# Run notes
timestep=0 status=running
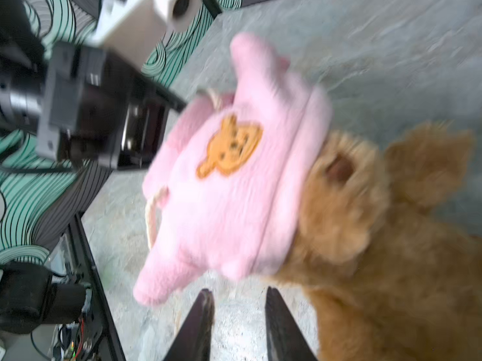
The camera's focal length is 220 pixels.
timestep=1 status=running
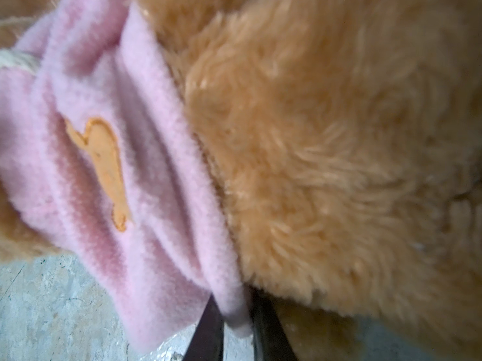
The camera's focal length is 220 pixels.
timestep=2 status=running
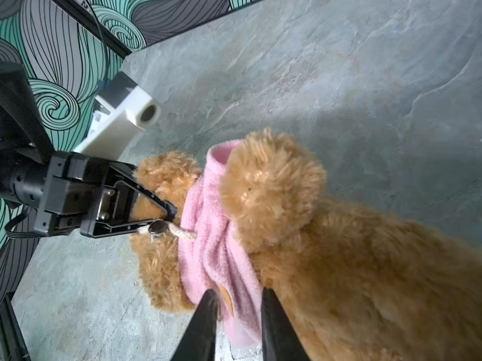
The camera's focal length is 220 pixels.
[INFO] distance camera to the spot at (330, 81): 260 mm.
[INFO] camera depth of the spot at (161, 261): 164 mm.
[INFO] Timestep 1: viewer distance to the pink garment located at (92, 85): 64 mm.
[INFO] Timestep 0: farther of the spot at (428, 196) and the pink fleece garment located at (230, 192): The spot at (428, 196).
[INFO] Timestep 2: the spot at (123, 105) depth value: 203 mm.
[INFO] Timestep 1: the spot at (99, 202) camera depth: 81 mm.
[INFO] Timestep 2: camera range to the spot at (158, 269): 161 mm.
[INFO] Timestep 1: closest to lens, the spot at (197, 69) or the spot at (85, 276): The spot at (197, 69).
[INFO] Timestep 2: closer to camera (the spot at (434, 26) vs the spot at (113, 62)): The spot at (434, 26).
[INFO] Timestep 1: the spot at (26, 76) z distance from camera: 74 mm.
